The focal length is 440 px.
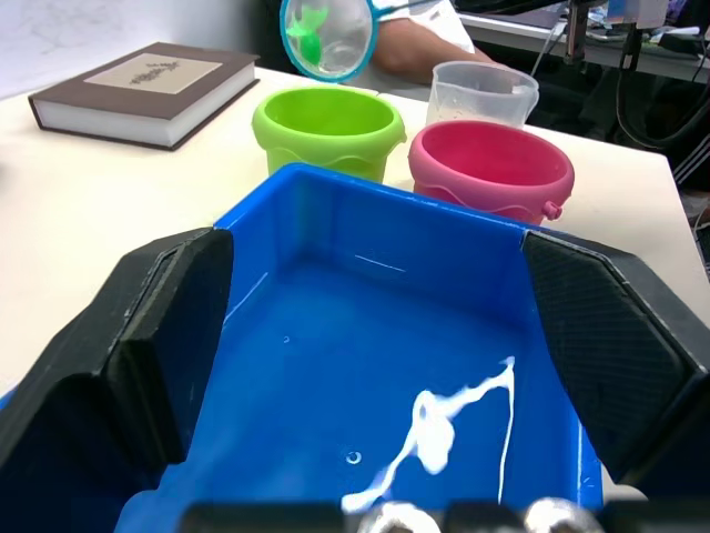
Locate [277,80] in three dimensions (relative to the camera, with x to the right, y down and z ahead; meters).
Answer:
(-0.119, -0.287, 0.672)

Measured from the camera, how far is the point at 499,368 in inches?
9.69

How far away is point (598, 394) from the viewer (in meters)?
0.07

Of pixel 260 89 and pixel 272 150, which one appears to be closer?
pixel 272 150

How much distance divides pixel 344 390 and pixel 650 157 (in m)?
0.52

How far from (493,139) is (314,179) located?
0.16 meters

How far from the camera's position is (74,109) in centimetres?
46.5

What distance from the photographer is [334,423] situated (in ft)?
0.70

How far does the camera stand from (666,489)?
0.06 meters

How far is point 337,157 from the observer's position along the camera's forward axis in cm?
28.8

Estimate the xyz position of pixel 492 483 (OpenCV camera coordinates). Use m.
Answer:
(0.062, 0.098, 0.195)

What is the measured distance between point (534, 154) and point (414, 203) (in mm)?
130

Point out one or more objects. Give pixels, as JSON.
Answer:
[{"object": "clear cup", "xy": [483, 93]}]

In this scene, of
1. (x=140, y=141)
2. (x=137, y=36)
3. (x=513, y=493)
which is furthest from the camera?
(x=137, y=36)

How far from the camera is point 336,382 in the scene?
0.764 ft

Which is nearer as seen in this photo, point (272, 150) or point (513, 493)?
point (513, 493)

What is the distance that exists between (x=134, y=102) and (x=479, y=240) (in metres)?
0.42

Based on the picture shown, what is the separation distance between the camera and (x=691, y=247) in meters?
0.39
